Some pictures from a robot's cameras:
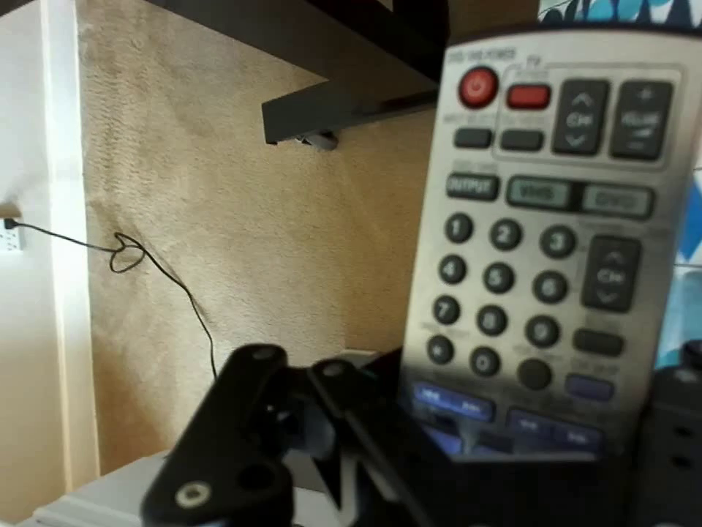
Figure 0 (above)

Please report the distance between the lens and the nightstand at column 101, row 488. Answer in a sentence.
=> That's 51.8 centimetres.
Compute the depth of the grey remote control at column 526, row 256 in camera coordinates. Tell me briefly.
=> Roughly 10.2 centimetres from the viewpoint.
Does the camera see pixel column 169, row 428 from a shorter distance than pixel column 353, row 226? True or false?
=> False
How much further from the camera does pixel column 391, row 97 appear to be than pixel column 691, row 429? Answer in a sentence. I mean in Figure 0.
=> That's about 73.9 centimetres.
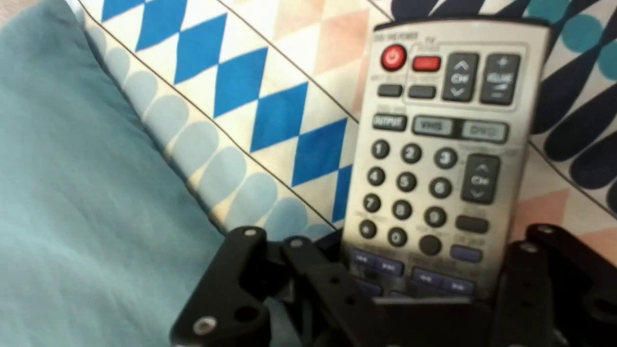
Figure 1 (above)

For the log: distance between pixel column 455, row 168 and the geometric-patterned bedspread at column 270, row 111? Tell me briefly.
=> Just about 9.7 centimetres.
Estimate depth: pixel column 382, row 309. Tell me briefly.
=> Maybe 8.3 centimetres.
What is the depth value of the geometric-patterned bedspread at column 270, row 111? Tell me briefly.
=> Maybe 16.9 centimetres.
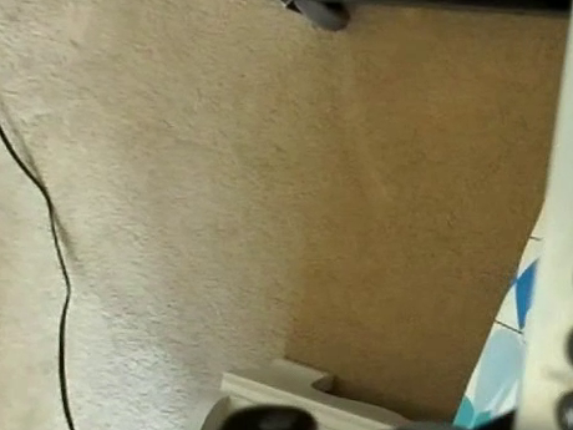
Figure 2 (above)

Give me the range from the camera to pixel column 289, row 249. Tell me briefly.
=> 112.9 centimetres from the camera.
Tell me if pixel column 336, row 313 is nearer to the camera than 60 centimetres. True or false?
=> False
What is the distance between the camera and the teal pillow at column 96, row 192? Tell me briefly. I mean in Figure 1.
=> Approximately 13.6 centimetres.
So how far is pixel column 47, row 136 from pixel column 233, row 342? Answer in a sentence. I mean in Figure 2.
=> That's roughly 41.6 centimetres.
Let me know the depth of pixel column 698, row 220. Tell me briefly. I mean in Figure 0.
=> Looks like 24.6 centimetres.
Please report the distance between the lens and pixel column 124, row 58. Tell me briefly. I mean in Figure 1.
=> Close to 17.3 centimetres.
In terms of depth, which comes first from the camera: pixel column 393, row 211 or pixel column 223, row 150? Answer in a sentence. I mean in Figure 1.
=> Pretty sure it's pixel column 393, row 211.
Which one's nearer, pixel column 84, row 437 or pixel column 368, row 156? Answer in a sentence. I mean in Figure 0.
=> I'd say pixel column 368, row 156.
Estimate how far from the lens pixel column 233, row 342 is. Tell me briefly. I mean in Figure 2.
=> Maybe 117.4 centimetres.
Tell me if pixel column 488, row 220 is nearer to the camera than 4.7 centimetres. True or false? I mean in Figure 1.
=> False
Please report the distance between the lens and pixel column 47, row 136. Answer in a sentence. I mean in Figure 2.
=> I'd say 135.5 centimetres.
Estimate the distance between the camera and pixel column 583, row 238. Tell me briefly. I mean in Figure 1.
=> Somewhere near 15.6 centimetres.
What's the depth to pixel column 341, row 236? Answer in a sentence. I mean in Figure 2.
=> It's about 108.7 centimetres away.
